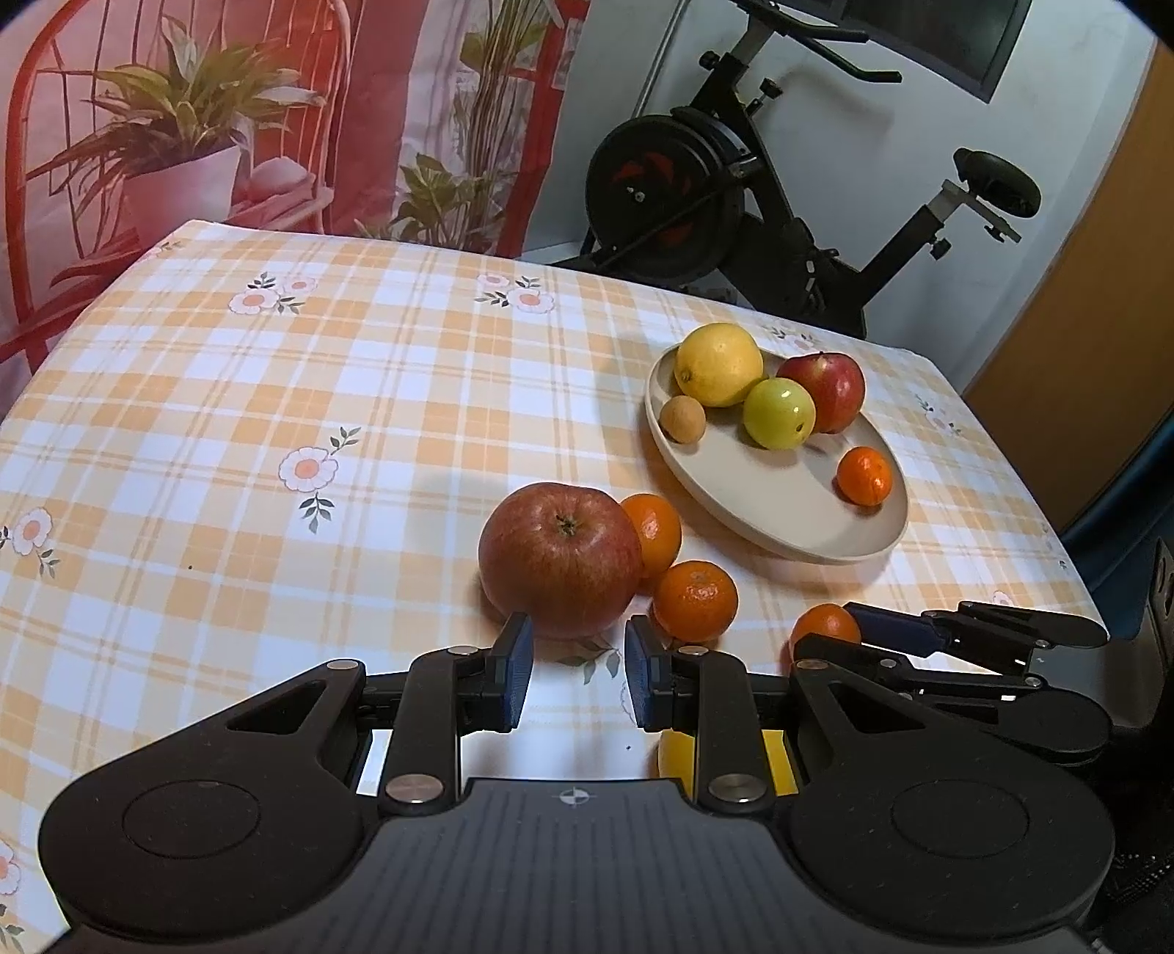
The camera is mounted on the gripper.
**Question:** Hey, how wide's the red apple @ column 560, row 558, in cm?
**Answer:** Maybe 6cm.

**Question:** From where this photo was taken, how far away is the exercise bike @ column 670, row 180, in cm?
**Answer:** Roughly 119cm from the viewpoint.

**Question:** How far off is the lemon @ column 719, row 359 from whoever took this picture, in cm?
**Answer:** Estimated at 33cm.

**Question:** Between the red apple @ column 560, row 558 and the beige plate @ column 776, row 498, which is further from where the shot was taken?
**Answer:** The farther one is the beige plate.

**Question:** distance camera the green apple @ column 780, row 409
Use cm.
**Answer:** Depth: 32cm.

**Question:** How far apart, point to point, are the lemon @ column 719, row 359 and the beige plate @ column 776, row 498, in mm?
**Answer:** 93mm or so.

